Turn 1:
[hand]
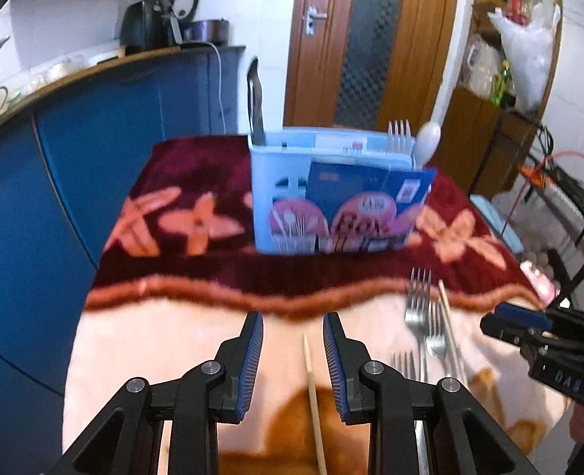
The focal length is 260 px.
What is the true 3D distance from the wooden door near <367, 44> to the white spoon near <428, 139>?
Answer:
~125.3cm
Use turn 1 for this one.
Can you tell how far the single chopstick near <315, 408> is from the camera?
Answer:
~15.1cm
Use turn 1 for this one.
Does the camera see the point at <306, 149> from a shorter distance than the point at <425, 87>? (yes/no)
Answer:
yes
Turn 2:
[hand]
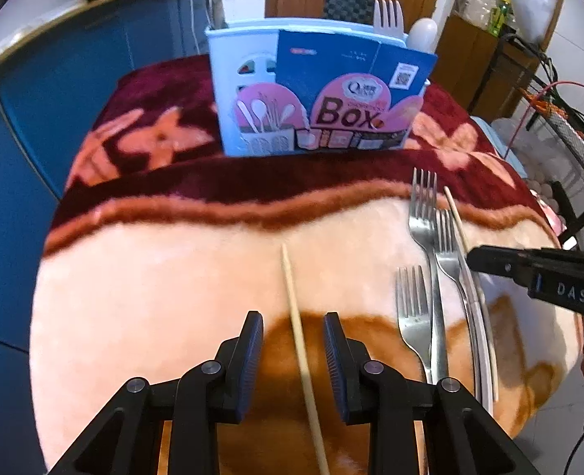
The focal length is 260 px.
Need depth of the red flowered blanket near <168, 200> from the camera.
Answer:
~17.8cm
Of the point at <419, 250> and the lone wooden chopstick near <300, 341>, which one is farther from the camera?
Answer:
the point at <419, 250>
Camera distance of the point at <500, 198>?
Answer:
~21.7cm
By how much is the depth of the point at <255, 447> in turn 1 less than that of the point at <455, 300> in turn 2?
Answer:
2.2cm
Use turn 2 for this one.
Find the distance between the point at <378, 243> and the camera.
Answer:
~17.0cm
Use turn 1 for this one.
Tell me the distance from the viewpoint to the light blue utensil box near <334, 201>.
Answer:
~21.3cm
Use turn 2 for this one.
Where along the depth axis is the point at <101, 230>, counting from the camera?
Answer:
~16.1cm
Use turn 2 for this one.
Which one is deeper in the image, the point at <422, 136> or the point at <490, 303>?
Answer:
the point at <422, 136>
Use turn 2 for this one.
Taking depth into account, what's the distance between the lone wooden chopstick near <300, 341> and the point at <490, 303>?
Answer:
~15.2cm
